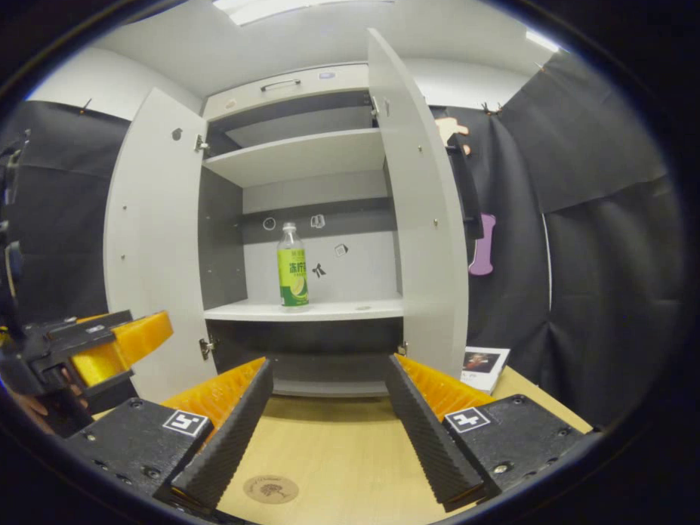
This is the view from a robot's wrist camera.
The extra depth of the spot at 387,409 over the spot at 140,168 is 244 mm.
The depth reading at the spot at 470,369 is 549 mm.
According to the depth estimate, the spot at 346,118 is 597 mm from the camera.
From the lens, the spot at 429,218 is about 263 mm away.
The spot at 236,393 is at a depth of 94 mm.
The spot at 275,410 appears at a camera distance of 517 mm.
